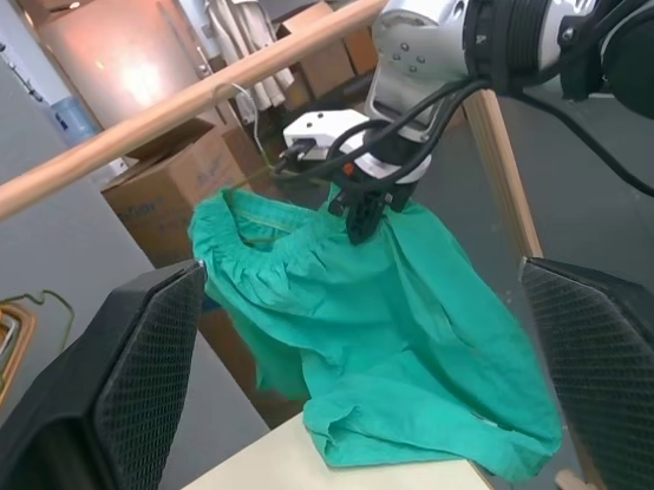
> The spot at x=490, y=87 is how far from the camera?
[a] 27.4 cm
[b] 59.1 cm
[a] 27.4 cm
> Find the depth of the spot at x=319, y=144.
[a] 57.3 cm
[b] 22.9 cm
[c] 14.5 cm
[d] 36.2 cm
[d] 36.2 cm
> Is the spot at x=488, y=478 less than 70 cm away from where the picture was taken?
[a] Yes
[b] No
[a] Yes
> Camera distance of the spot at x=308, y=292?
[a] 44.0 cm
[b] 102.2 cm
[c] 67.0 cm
[a] 44.0 cm
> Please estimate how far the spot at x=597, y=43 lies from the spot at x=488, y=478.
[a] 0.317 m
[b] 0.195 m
[a] 0.317 m
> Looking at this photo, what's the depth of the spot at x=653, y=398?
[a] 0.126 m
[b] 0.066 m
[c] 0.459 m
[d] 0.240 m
[b] 0.066 m
